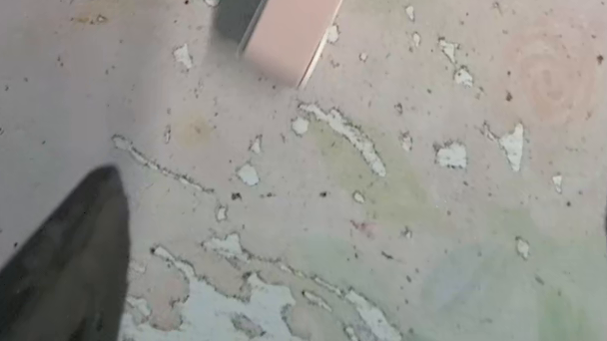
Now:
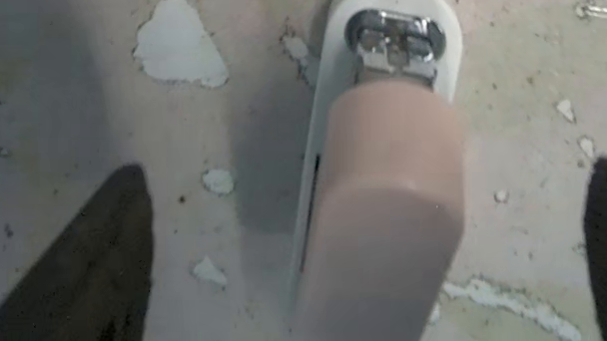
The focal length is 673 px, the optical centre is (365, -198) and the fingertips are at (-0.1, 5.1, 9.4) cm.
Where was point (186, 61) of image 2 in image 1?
out of view
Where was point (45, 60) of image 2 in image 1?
out of view
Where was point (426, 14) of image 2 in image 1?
out of view
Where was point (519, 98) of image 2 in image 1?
out of view
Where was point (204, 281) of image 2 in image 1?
[177, 62]
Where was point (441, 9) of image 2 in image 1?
out of view
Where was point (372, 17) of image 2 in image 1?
out of view
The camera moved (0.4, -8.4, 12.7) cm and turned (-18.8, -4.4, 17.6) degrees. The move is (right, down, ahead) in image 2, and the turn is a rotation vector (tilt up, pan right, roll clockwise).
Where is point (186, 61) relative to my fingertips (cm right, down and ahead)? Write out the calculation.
In image 1: out of view, so can't triangulate
Estimated depth ~ 14.4 cm
Right of the camera ~ -3.8 cm
Down from the camera ~ 5.1 cm
Offset = (right, down, depth) - fingertips = (-3.8, 5.1, 14.4) - (-0.1, 5.1, 9.4) = (-3.7, 0.0, 5.0) cm
If I closed now, would that point be between the fingertips? no
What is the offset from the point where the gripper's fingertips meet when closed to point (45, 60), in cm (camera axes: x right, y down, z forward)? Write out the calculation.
In image 1: out of view, so can't triangulate
Estimated depth ~ 14.4 cm
Right of the camera ~ -6.8 cm
Down from the camera ~ 5.1 cm
Offset = (right, down, depth) - fingertips = (-6.8, 5.1, 14.4) - (-0.1, 5.1, 9.4) = (-6.7, 0.0, 5.0) cm
If I closed now, would that point be between the fingertips? no
